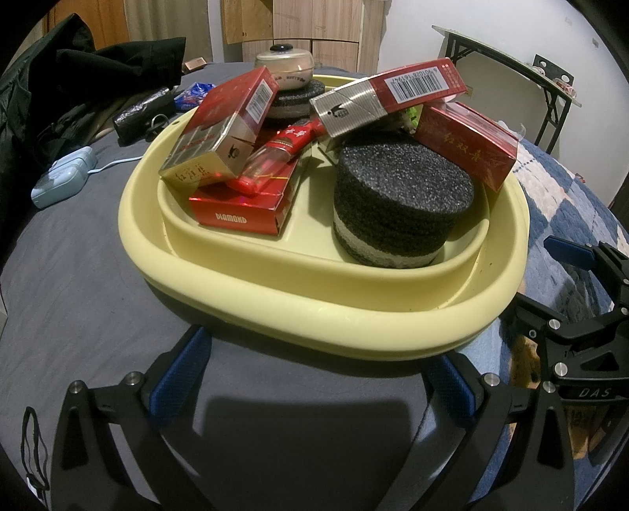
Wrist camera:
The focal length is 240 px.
Please verify whether the lens is less than 50 mm from pixel (x=209, y=365). Reply YES or NO.
NO

Guess how far pixel (x=276, y=404) is from the lens. Tell me briefly.
Somewhere near 88 mm.

Range to pixel (x=184, y=275)? Answer in a sentence.
That's 73 mm.

Which of pixel (x=256, y=226) and pixel (x=420, y=117) is at the front, depth-wise? Answer in a sentence.
That's pixel (x=420, y=117).

Are the camera and pixel (x=274, y=398) less than 52 mm apart? Reply YES or NO.
NO

Depth estimate for pixel (x=132, y=292), please. Answer in a sentence.
It's roughly 111 mm from the lens.

If you measured straight from pixel (x=132, y=292) to pixel (x=274, y=398) with a ruler, what would you get? Tell me briefly.
Around 100 mm.

How long would a straight line from pixel (x=420, y=117) to pixel (x=256, y=226) be? Tell me briefly.
Roughly 105 mm in a straight line.

